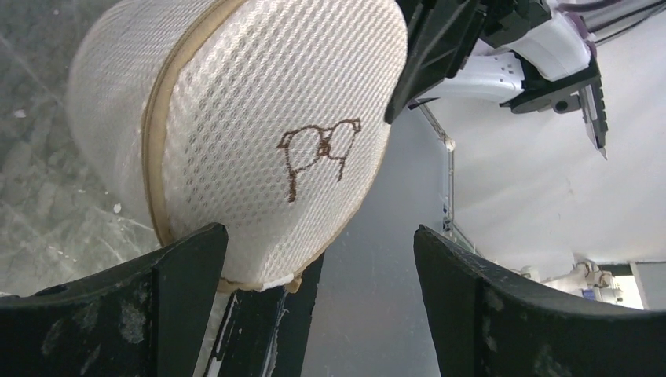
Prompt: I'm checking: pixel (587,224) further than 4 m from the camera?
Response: no

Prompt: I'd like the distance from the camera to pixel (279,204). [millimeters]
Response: 164 mm, roughly.

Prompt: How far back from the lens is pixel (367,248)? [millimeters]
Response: It's about 557 mm away.

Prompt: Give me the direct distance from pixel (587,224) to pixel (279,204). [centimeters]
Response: It comes to 202.8 cm.

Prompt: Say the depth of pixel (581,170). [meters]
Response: Roughly 1.345 m from the viewpoint.

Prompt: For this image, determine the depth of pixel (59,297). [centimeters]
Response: Roughly 7.0 cm.

